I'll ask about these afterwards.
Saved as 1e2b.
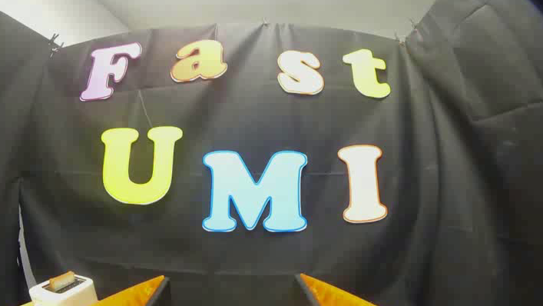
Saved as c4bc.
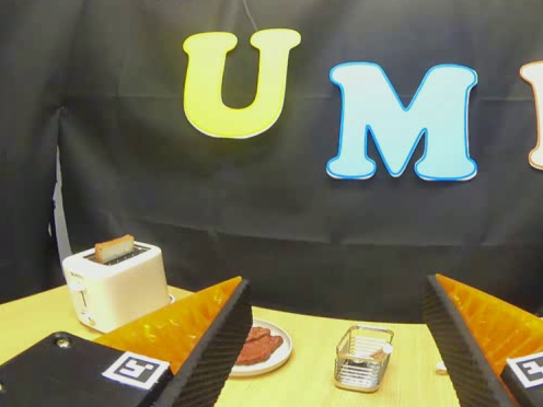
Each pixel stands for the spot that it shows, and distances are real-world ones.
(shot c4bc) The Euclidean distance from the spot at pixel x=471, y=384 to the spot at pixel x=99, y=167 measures 109.4 cm.
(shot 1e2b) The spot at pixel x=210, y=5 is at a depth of 193.6 cm.
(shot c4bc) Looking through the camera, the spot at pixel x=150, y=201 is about 94.0 cm away.
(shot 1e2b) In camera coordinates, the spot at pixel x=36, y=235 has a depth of 65.7 cm.
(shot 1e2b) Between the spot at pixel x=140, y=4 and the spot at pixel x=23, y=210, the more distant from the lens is the spot at pixel x=140, y=4.
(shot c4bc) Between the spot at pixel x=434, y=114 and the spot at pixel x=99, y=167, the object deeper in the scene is the spot at pixel x=99, y=167.
